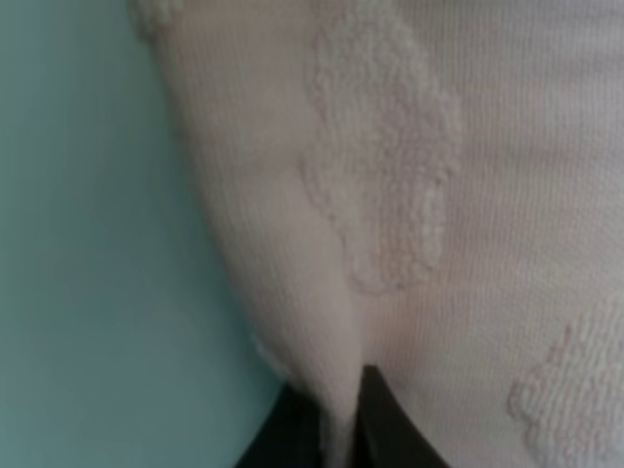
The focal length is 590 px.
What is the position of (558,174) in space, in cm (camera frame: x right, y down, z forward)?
(4.1, -1.0, 10.1)

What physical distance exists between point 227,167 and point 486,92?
44 millimetres

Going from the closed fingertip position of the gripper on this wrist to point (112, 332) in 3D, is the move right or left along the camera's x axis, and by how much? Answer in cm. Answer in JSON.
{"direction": "left", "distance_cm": 4.2}

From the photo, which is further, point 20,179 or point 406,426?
point 20,179

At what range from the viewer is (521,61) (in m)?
0.096

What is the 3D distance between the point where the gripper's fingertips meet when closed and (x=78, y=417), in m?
0.051

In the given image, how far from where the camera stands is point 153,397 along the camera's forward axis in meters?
0.116

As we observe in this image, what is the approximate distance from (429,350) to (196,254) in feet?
0.153

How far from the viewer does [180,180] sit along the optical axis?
0.107m

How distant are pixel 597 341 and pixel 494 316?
0.020 m

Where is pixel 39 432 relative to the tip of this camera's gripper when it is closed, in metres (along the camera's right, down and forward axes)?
(-0.059, 0.011, 0.004)

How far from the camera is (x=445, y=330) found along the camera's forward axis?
0.108m

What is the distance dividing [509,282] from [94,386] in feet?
0.273

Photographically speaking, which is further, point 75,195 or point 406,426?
point 75,195

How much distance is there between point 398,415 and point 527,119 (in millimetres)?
52

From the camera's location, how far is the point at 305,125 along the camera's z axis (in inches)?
3.93

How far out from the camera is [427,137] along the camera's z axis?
0.099 meters

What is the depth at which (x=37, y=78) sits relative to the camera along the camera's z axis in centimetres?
10.5

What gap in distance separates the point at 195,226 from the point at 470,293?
5.1cm

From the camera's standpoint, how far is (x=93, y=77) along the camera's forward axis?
4.13 inches

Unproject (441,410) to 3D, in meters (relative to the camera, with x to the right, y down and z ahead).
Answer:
(0.024, 0.033, 0.113)

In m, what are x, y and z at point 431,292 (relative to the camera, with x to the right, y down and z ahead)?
(0.021, 0.010, 0.107)

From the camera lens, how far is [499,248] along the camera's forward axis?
4.12 inches
